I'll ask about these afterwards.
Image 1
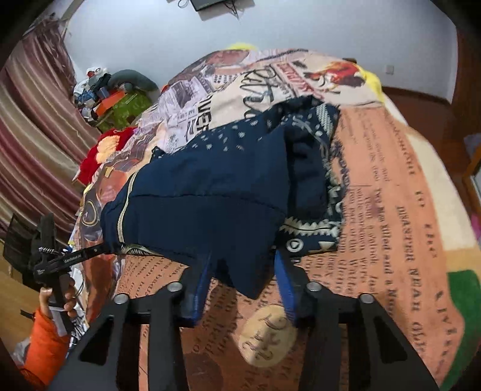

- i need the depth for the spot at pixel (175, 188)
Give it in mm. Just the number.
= 163
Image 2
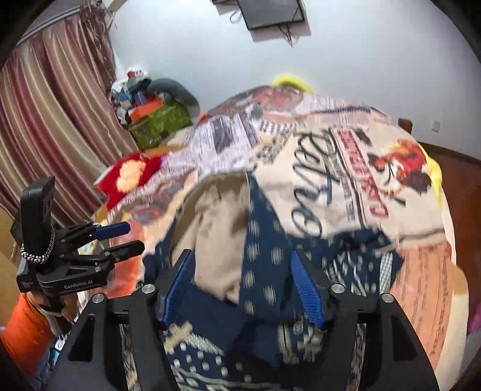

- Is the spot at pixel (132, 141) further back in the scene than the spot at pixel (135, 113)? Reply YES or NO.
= YES.
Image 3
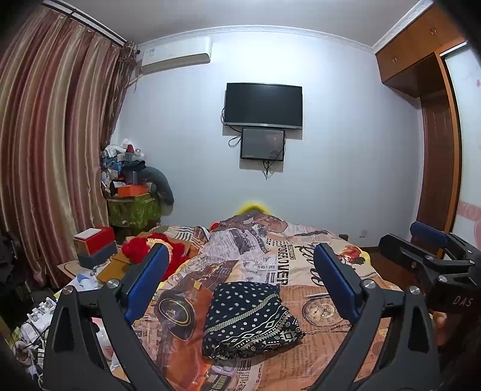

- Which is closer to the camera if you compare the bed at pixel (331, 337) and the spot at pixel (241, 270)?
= bed at pixel (331, 337)
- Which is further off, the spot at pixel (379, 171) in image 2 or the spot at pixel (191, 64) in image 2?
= spot at pixel (191, 64) in image 2
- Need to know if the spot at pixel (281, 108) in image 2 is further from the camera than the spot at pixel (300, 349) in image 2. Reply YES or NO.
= YES.
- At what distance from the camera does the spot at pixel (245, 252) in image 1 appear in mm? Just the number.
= 122
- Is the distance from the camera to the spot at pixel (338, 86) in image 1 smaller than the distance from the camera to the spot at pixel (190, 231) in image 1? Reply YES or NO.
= NO.
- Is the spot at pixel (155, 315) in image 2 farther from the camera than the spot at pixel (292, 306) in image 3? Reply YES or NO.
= NO.
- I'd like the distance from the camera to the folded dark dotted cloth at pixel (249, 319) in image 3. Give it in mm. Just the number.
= 353
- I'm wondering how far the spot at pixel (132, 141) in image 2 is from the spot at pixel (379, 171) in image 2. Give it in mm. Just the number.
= 1931
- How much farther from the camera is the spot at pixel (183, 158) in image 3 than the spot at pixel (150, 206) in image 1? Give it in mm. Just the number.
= 1628
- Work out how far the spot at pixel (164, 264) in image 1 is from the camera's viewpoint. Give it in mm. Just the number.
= 165
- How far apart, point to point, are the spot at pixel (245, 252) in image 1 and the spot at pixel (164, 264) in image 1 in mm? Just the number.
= 94
